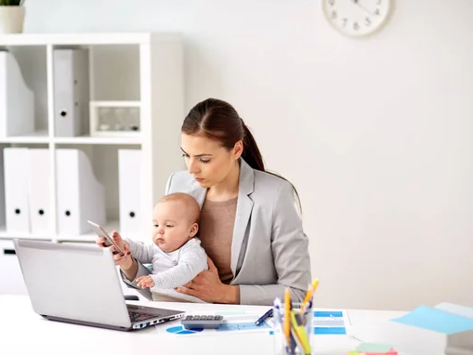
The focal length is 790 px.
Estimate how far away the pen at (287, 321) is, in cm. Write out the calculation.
Opposite edges: (287, 288), (287, 346)
Physical size across the line of sight ≈ 12.9 cm
Size in the image = 346 − 288 = 58 px
Depth = focal length × physical size / size in the image = 790 × 12.9 / 58 = 175.7 cm
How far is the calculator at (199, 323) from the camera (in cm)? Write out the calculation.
Opposite edges: (181, 322), (222, 322)
Physical size across the line of sight ≈ 11.2 cm
Size in the image = 222 − 181 = 41 px
Depth = focal length × physical size / size in the image = 790 × 11.2 / 41 = 215.8 cm
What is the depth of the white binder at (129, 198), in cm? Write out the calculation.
Opposite edges: (129, 149), (129, 237)
Physical size across the line of sight ≈ 40.4 cm
Size in the image = 237 − 149 = 88 px
Depth = focal length × physical size / size in the image = 790 × 40.4 / 88 = 362.7 cm
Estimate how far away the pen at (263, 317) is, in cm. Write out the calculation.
Opposite edges: (255, 324), (273, 310)
Physical size across the line of sight ≈ 6.4 cm
Size in the image = √((273 − 255)² + (324 − 310)²) = 23 px
Depth = focal length × physical size / size in the image = 790 × 6.4 / 23 = 219.8 cm
